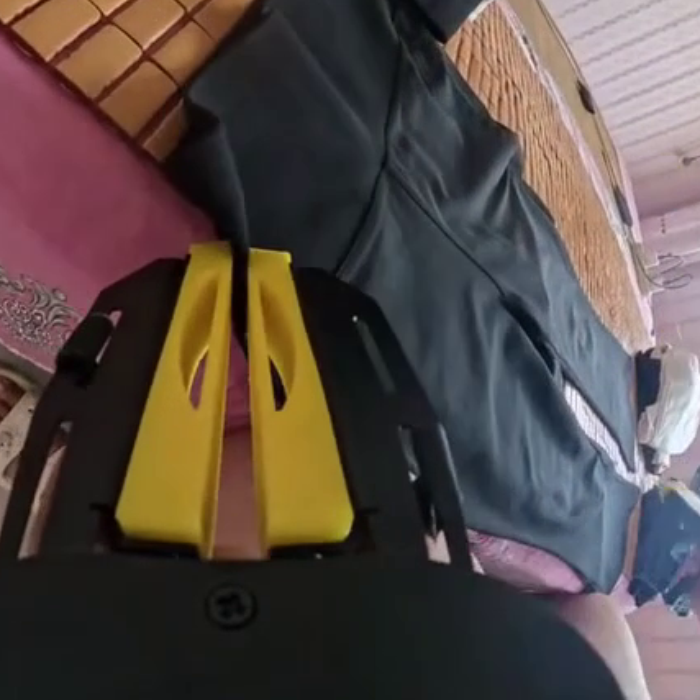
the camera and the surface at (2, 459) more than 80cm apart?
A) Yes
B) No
B) No
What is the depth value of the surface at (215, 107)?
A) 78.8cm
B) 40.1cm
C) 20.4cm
C) 20.4cm
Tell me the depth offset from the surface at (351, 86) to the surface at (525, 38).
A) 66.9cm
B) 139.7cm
A) 66.9cm
